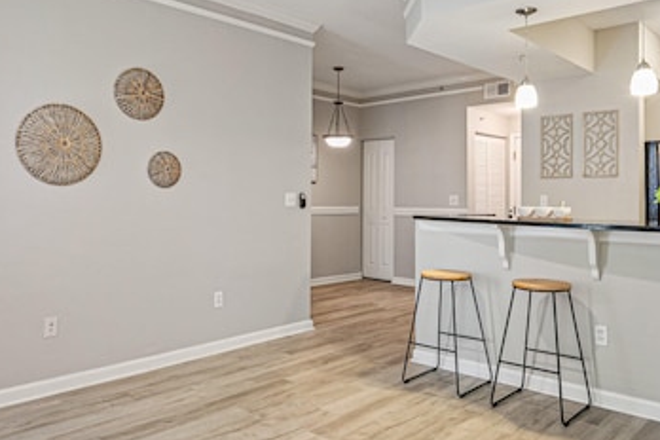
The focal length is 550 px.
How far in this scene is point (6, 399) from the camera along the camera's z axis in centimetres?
340

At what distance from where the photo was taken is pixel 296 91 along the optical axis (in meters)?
5.05

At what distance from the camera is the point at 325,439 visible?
2929 mm

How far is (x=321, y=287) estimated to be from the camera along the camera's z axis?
7738mm

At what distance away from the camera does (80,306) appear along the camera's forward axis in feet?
12.2

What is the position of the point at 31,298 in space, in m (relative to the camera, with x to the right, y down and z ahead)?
(-1.87, 0.49, 3.50)

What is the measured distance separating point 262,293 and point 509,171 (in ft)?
15.1

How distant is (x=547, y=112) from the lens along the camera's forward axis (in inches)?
214

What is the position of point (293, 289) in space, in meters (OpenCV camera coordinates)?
(-0.34, 0.63, 5.09)

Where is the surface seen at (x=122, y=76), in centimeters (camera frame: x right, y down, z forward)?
(-146, -101, 384)

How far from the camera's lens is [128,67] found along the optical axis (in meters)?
3.88

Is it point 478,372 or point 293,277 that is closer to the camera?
point 478,372

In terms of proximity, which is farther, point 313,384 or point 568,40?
point 568,40

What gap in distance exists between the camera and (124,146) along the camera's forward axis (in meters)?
3.89

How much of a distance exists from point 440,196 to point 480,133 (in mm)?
994

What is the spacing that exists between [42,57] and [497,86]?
516 centimetres

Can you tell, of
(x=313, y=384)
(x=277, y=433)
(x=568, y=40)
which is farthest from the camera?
(x=568, y=40)

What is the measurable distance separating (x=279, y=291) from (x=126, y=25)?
2514mm

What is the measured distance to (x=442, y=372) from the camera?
402cm

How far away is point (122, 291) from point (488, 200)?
16.9ft

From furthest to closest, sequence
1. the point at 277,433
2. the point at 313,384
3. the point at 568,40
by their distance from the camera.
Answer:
the point at 568,40
the point at 313,384
the point at 277,433

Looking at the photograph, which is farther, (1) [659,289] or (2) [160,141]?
(2) [160,141]

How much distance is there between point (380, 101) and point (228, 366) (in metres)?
5.10
